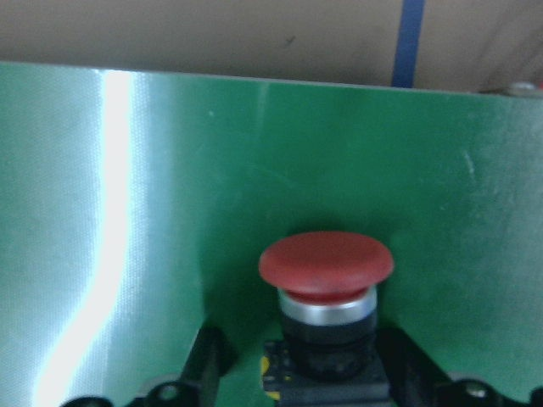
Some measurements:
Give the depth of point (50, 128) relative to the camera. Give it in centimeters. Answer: Point (50, 128) sits about 13 centimeters away.
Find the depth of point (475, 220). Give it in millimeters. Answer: 133 millimeters.
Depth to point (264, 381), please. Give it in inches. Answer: That's 5 inches.
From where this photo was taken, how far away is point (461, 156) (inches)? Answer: Around 5 inches.
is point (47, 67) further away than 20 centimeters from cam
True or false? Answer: False.
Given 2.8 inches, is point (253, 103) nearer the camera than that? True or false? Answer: False.
